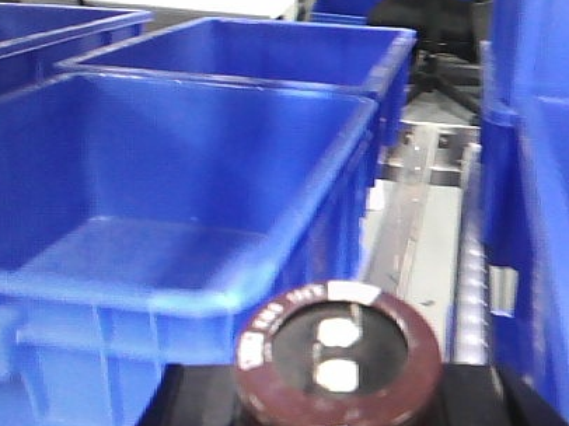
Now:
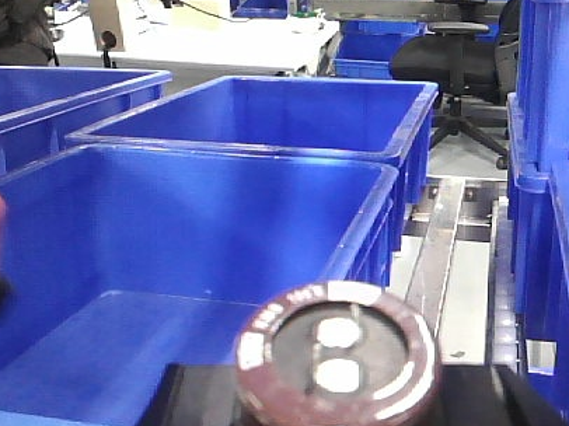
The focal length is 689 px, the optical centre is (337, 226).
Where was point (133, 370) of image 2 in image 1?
[125, 285]
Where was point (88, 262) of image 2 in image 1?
[78, 188]
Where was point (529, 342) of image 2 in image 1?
[494, 271]
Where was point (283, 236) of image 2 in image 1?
[266, 165]
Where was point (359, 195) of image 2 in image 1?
[338, 125]
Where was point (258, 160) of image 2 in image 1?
[241, 90]
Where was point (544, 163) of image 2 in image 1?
[513, 99]
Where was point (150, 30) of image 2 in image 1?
out of view
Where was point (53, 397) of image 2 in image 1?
hidden
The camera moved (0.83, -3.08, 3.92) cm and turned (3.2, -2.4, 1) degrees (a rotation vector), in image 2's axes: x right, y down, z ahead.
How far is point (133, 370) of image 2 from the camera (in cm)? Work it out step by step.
Same point in image 1: (125, 285)
Lens distortion: small
Corrected for the turn = (125, 285) rotated by (-3.2, 2.4, -1) degrees = (156, 326)
Disparity in y = 326 - 370 = -44 px
Pixels from centre = 326 - 226 = 100 px
Depth = (focal length * move down - pixels from centre * move ahead) / disparity = (689 * (-3.08) - 100 * 3.92) / (-44) = (-2122.12 - 392) / (-44) = -2514.12 / (-44) = 57.1 cm
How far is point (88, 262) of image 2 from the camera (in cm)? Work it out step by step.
Same point in image 1: (78, 188)
Lens distortion: small
Corrected for the turn = (78, 188) rotated by (-3.2, 2.4, -1) degrees = (110, 231)
Disparity in y = 231 - 262 = -31 px
Pixels from centre = 231 - 226 = 5 px
Depth = (focal length * move down - pixels from centre * move ahead) / disparity = (689 * (-3.08) - 5 * 3.92) / (-31) = (-2122.12 - 19.6) / (-31) = -2141.72 / (-31) = 69.1 cm
